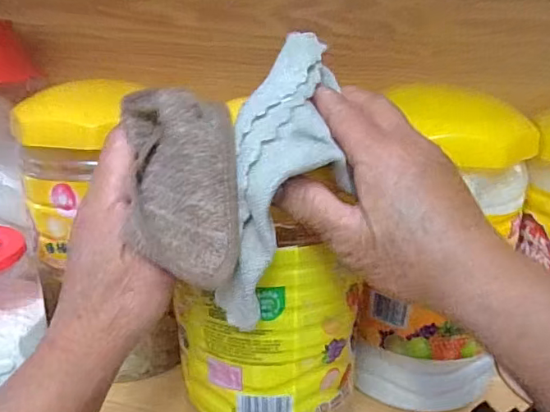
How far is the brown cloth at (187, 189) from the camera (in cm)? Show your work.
Edges: (179, 88), (187, 283)
Physical size ≈ 10.5 cm
Apparent size = sqrt((187 - 179)^2 + (283 - 88)^2) = 195 px
Focal length ≈ 520 px
Depth = focal length * physical size / apparent size = 520 * 10.5 / 195 = 28.0 cm
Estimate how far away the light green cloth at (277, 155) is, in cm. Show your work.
Edges: (288, 34), (253, 327)
Physical size ≈ 16.4 cm
Apparent size = sqrt((288 - 253)^2 + (327 - 34)^2) = 295 px
Depth = focal length * physical size / apparent size = 520 * 16.4 / 295 = 28.9 cm
